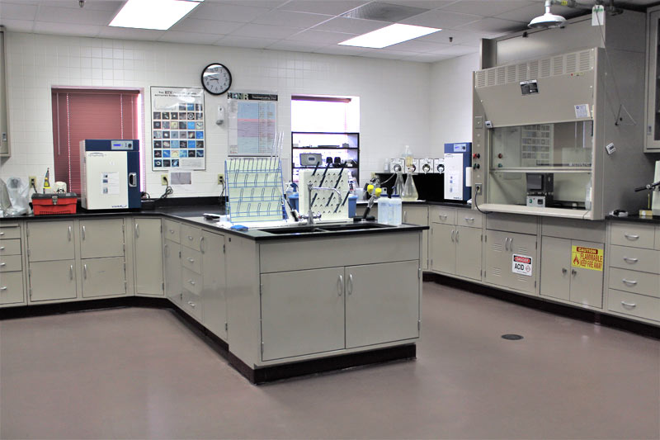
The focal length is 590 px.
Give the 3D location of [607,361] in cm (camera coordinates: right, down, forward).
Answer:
(186, 95, 394)

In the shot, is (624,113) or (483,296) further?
(483,296)

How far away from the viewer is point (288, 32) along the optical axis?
237 inches

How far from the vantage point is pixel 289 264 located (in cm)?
357

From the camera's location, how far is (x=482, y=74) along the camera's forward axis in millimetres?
5551

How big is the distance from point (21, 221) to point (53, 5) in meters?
1.86

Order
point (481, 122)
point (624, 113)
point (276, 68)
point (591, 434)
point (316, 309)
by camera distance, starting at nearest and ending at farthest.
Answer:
point (591, 434)
point (316, 309)
point (624, 113)
point (481, 122)
point (276, 68)

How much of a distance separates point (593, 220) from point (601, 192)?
239mm

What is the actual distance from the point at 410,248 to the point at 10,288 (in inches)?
141

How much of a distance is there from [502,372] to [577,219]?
1845 mm

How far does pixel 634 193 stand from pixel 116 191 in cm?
463

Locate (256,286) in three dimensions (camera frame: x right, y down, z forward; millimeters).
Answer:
(-436, 395, 3482)

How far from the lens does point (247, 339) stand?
12.0 feet

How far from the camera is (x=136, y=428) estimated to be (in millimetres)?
2980

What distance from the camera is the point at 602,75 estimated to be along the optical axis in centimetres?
462

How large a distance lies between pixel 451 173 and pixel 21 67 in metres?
4.52

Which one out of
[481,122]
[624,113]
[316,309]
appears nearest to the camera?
[316,309]

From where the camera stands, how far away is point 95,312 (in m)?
5.45

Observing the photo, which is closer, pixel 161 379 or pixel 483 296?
pixel 161 379

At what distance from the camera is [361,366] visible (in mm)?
3852

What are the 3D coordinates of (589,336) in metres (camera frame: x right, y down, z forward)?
(2.00, 0.90, 4.54)

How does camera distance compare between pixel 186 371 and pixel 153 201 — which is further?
pixel 153 201

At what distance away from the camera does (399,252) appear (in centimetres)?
391
